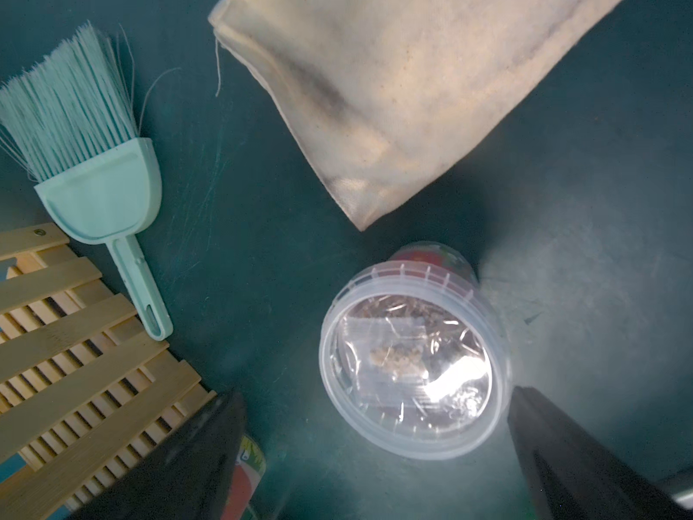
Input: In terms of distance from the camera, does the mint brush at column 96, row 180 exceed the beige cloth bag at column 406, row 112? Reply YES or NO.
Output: YES
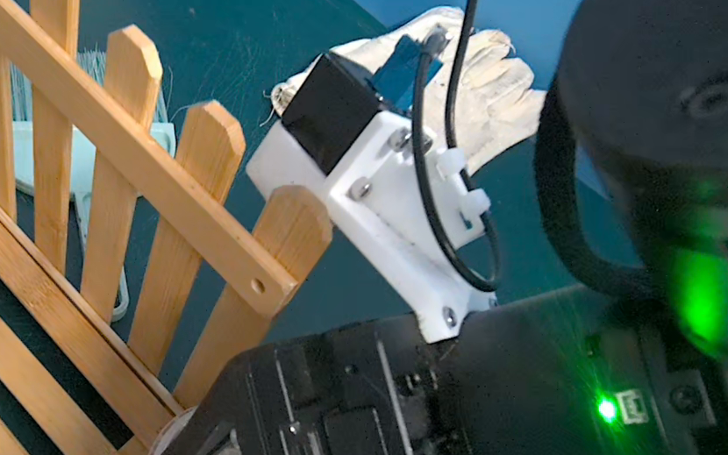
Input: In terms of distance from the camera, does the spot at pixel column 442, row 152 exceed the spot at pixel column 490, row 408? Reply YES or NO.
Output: YES
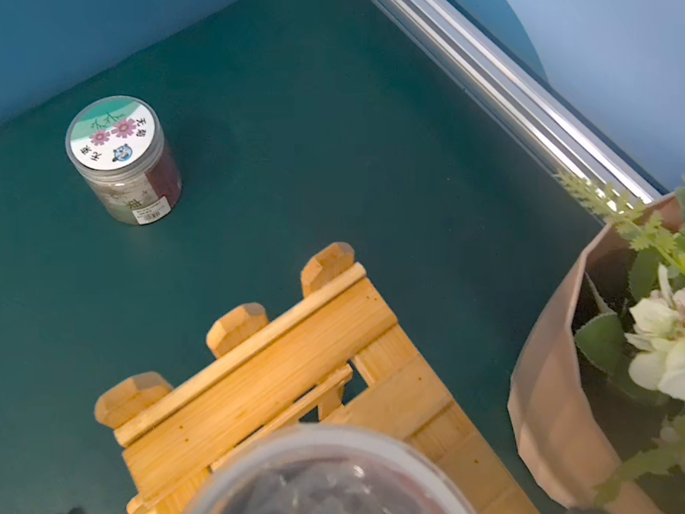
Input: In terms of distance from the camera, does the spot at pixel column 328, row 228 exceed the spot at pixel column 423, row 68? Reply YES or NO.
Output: NO
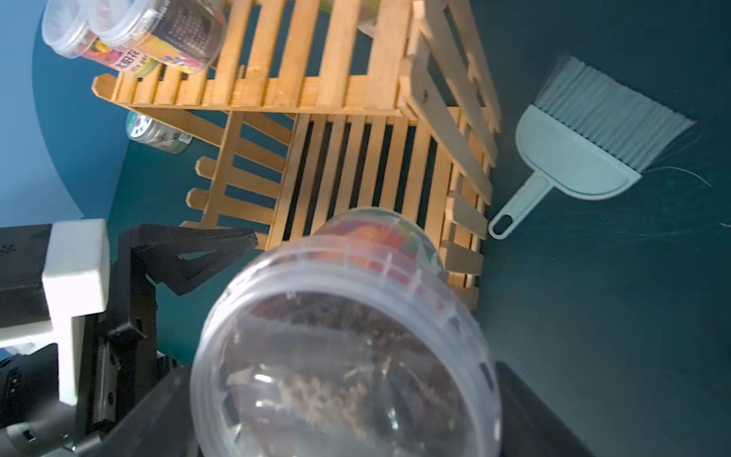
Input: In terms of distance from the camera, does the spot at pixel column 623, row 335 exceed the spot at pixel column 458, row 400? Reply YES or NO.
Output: YES
